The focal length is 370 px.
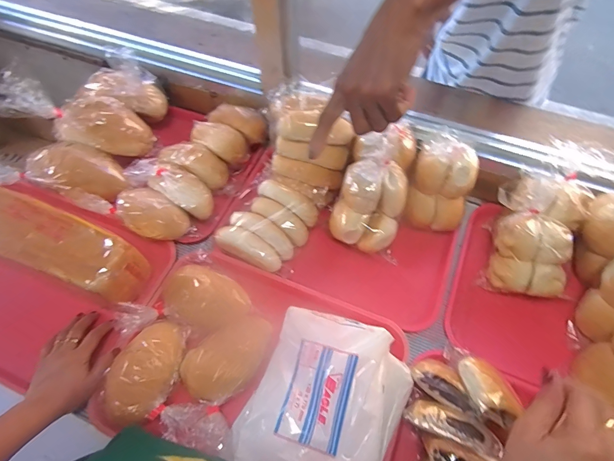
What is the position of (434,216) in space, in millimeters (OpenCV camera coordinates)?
(230, -25, 673)

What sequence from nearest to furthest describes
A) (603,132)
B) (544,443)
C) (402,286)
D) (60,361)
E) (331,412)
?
1. (544,443)
2. (331,412)
3. (60,361)
4. (402,286)
5. (603,132)

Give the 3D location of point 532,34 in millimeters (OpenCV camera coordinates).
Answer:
(418, -362, 691)

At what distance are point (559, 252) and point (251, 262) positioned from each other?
1.565 feet

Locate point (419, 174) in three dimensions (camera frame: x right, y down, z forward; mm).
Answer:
(194, -96, 644)

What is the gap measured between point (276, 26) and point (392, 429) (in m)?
0.642

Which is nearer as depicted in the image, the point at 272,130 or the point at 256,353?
the point at 256,353

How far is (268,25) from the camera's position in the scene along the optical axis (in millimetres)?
634

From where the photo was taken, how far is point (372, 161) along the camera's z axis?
2.003 ft

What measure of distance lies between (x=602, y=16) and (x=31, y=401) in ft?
4.056

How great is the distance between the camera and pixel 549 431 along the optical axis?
28.6 cm

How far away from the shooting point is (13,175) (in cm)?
68.5

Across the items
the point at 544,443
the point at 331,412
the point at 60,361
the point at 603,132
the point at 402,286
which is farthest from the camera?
the point at 603,132

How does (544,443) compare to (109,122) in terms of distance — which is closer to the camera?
(544,443)

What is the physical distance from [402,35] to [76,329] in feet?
1.951

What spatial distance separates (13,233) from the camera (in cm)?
57.3

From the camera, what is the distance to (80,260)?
0.542 m

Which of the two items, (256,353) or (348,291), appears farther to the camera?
(348,291)

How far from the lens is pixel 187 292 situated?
1.907 feet

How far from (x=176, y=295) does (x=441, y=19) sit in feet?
3.056

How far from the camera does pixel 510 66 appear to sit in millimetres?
762

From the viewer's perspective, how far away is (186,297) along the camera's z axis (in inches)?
22.60

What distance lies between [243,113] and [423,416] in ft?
1.970
